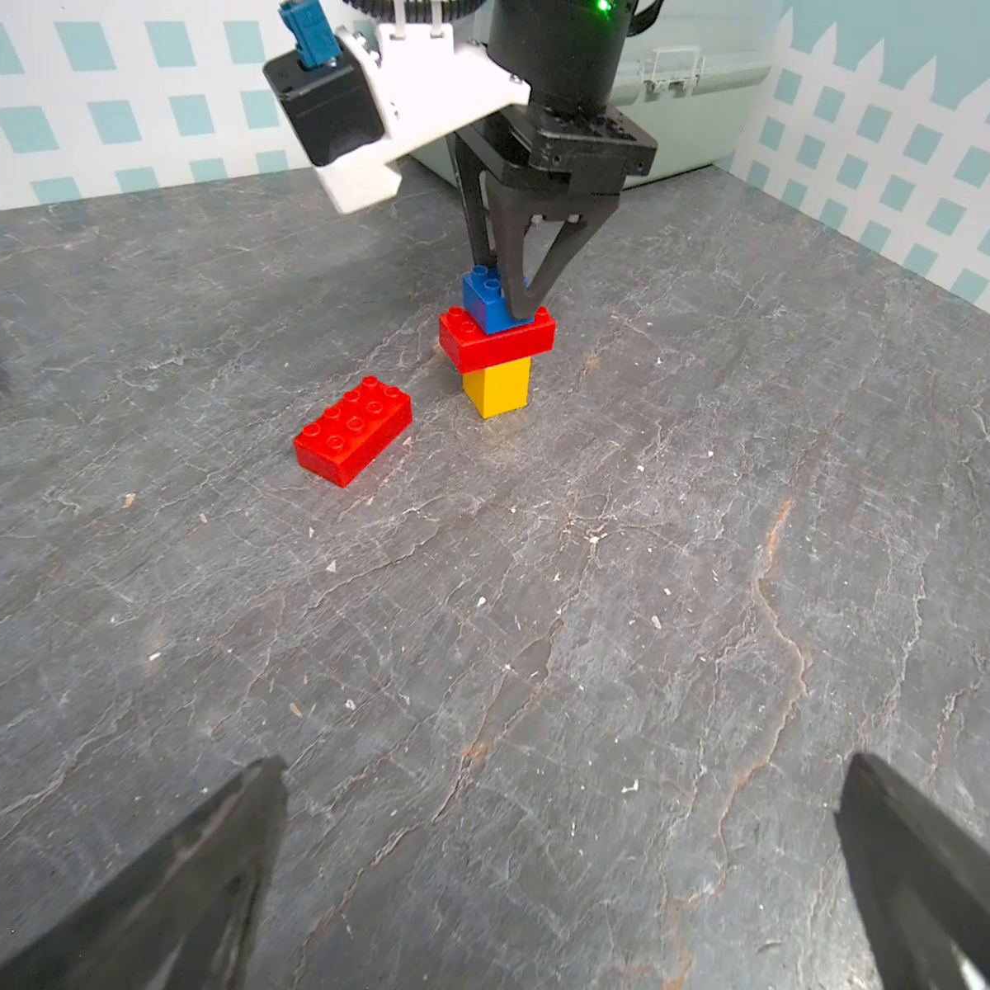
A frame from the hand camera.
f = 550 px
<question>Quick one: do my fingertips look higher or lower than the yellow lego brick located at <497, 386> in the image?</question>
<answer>Lower.</answer>
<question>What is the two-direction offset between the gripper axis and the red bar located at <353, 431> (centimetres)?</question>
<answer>Left 11.3 cm, then down 2.7 cm.</answer>
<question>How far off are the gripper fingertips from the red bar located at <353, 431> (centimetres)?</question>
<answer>25.1 cm.</answer>
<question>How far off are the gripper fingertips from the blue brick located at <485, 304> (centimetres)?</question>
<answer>25.6 cm.</answer>
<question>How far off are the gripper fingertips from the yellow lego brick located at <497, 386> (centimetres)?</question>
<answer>27.3 cm.</answer>
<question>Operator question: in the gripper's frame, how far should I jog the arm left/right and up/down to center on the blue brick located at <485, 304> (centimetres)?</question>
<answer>Left 4.0 cm, then up 3.2 cm.</answer>
